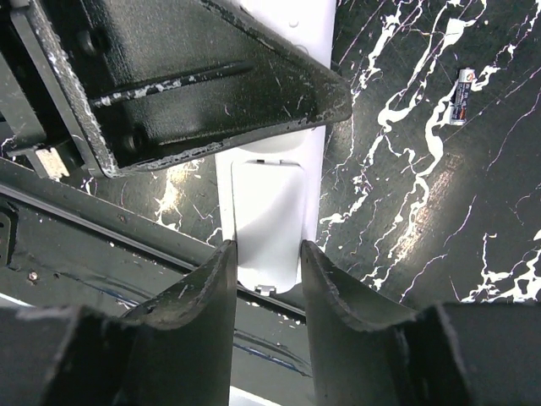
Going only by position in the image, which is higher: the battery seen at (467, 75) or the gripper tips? The battery seen at (467, 75)
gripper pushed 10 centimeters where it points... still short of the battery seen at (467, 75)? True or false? True
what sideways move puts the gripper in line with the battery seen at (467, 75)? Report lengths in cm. 15.1 centimeters right
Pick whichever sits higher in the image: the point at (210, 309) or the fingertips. The fingertips
